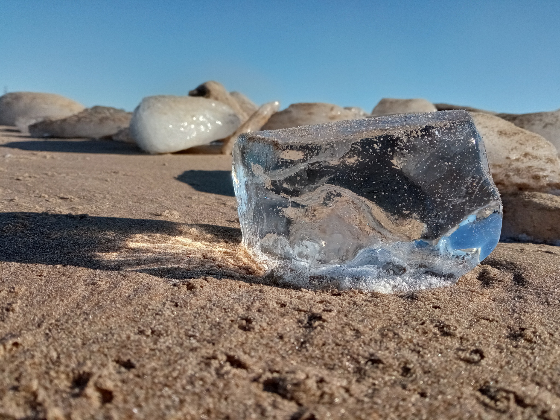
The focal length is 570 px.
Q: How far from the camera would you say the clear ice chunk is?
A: Approx. 32.2 centimetres.
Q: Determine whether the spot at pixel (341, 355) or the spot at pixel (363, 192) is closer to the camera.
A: The spot at pixel (341, 355).
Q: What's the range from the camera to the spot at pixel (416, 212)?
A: Approx. 32.0 centimetres.
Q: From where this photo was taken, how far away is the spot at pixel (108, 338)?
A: Approx. 27.0 centimetres.
